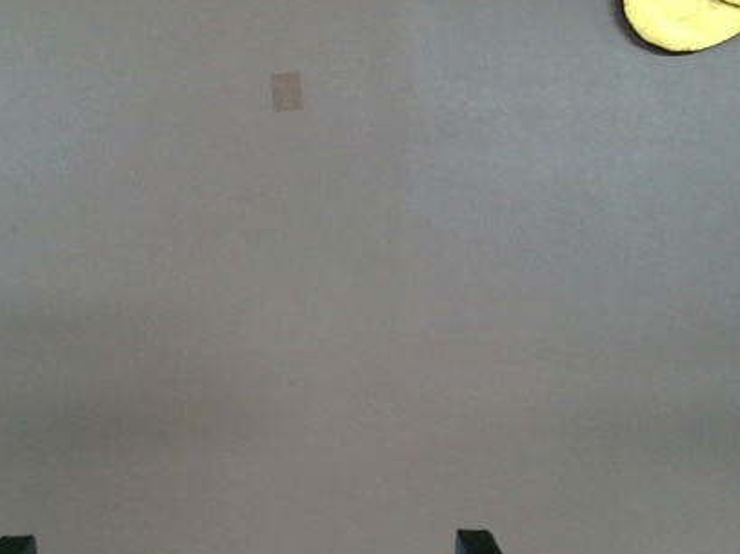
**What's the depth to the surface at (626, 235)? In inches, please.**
23.3 inches

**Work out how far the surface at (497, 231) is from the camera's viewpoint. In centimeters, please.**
58.4 centimeters

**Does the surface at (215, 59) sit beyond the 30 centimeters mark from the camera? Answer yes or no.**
yes

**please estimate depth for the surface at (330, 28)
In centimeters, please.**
55.7 centimeters

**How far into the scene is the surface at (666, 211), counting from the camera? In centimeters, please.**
59.3 centimeters

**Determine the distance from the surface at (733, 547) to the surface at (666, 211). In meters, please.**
0.294 meters

